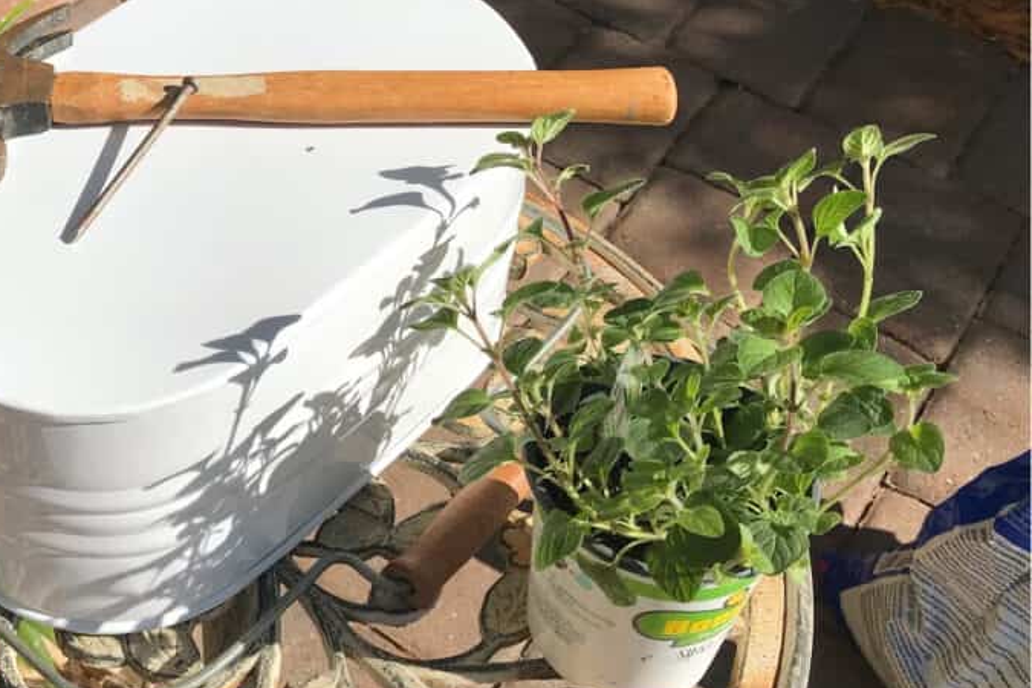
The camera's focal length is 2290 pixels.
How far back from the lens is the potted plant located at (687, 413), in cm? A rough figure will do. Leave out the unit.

93

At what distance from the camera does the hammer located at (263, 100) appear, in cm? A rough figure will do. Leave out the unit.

103

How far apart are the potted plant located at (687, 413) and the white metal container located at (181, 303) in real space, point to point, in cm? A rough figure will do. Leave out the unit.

21

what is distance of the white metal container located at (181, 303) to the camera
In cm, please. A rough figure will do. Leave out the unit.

96

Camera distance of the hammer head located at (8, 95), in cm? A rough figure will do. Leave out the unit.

102

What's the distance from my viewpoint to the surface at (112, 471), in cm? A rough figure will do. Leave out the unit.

96

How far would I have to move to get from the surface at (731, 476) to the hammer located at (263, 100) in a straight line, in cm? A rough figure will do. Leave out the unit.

27

